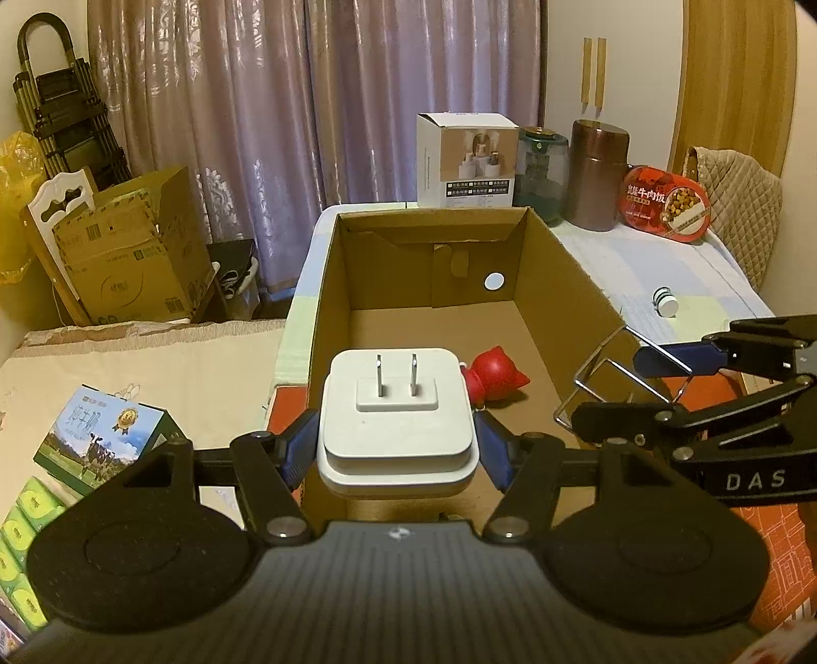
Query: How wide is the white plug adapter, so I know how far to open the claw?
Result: 5.5 centimeters
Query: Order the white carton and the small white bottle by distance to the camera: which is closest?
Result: The small white bottle
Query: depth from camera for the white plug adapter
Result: 13.0 centimeters
